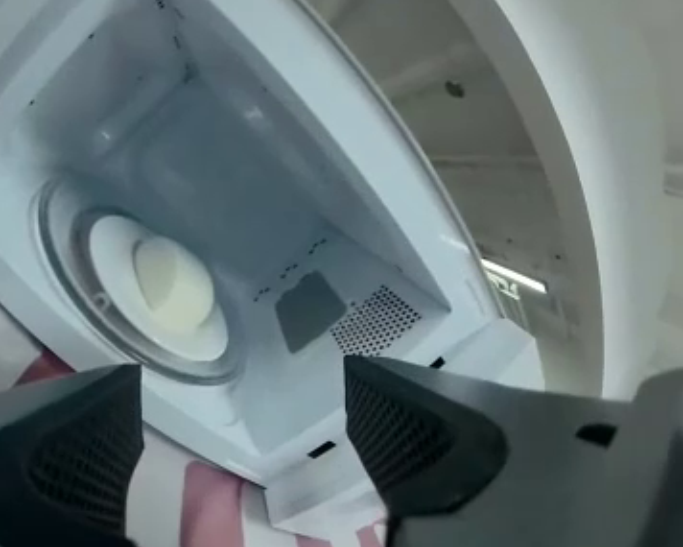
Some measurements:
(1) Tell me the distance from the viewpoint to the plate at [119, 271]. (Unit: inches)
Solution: Estimated at 6.8 in.
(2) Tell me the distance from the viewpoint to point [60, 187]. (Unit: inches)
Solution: Estimated at 6.0 in.
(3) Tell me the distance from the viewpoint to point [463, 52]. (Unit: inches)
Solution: Estimated at 94.7 in.
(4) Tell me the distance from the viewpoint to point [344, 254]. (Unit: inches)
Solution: Estimated at 13.8 in.
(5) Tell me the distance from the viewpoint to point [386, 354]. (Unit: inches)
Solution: Estimated at 8.5 in.
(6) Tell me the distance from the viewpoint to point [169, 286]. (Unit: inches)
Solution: Estimated at 7.4 in.
